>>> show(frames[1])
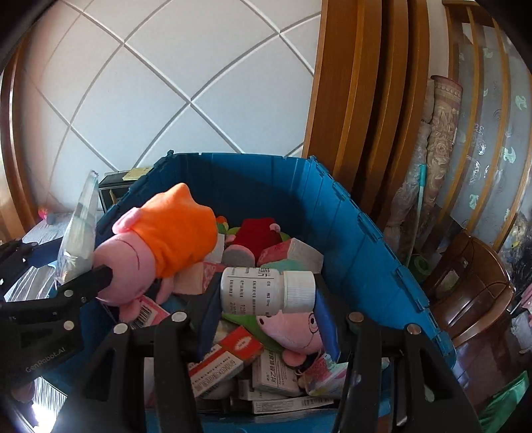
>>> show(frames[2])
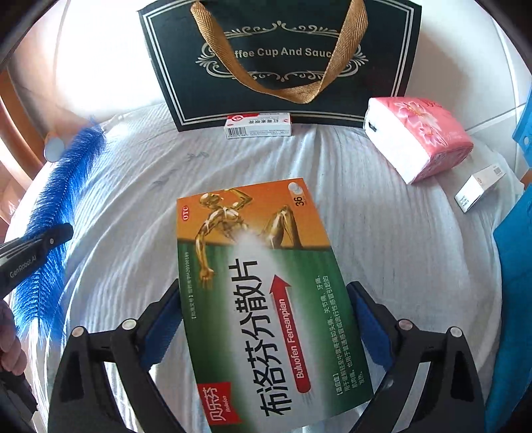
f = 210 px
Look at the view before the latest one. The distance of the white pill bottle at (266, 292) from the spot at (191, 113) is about 72.5cm.
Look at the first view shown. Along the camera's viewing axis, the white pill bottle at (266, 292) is 10.5cm out.
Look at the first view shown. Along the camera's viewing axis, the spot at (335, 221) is 35.9cm out.
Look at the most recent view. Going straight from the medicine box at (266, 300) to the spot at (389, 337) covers 5.6cm.
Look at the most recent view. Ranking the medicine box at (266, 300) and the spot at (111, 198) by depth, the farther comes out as the spot at (111, 198).
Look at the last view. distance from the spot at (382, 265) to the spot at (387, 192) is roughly 7.0cm
